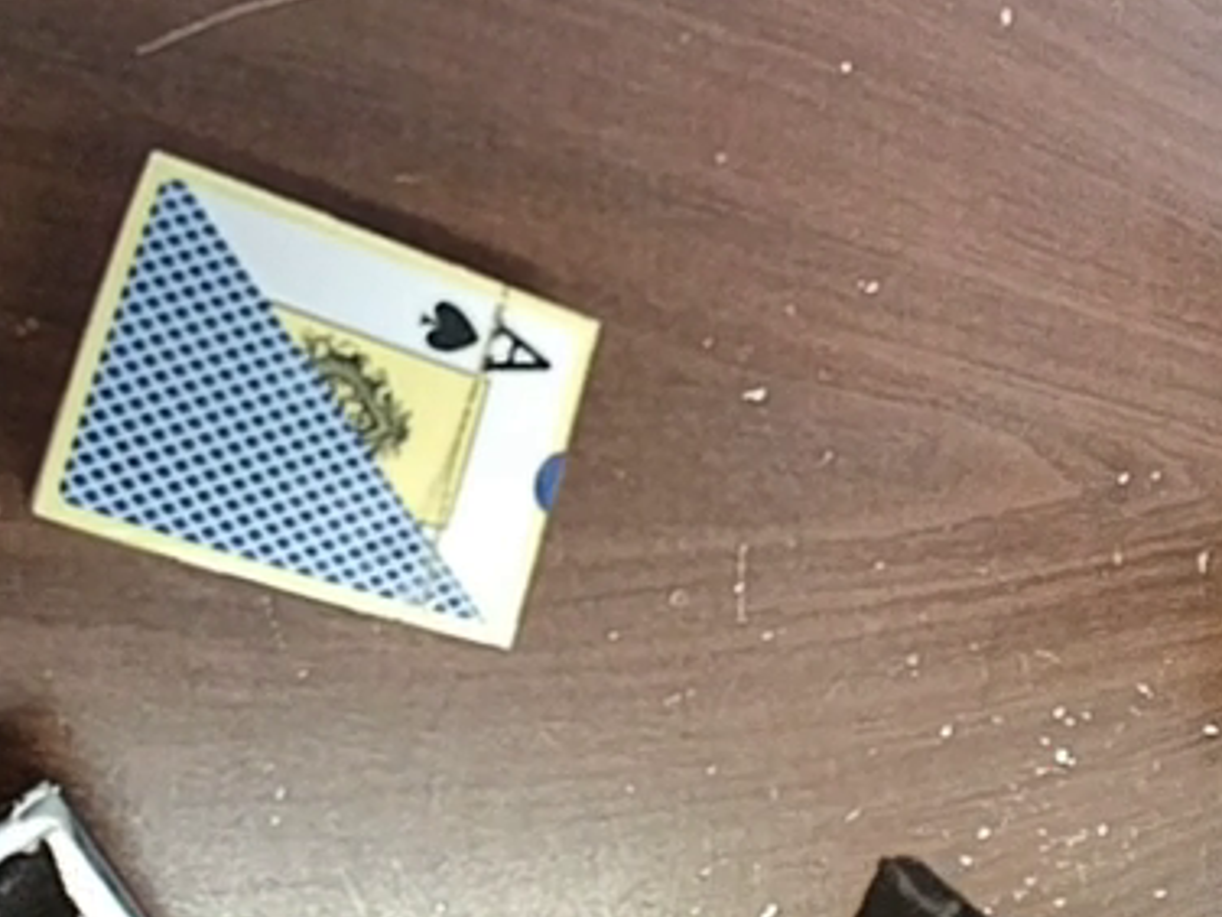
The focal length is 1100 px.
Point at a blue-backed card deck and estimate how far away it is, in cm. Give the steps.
Pixel: (310, 408)
Endpoints: (88, 331), (556, 479)
Apparent size = √((556 - 88)² + (479 - 331)²) = 491 px
True size ≈ 9.0 cm
Depth = focal length · true size / apparent size = 1100 · 9.0 / 491 = 20.2 cm
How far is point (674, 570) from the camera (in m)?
0.238
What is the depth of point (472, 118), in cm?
22.5
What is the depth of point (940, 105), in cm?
28.2
